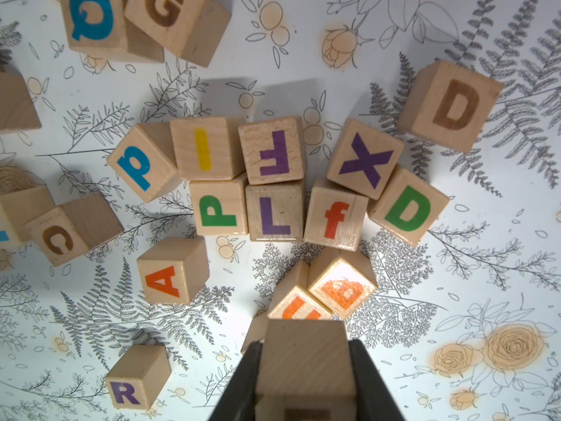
Which of the block seen at column 453, row 95 or the green letter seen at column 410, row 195 survives longer if the picture is cropped downward from its top? the green letter
Turn this picture through a half turn: is the green letter then on the right or left of it? left
Reading the image line by line, starting at the top like a page of text, which of the block seen at column 453, row 95 or the green letter comes earlier? the block
To push the green letter off the farther of the photo's left and right edges, which side of it do I poke, left or right? right
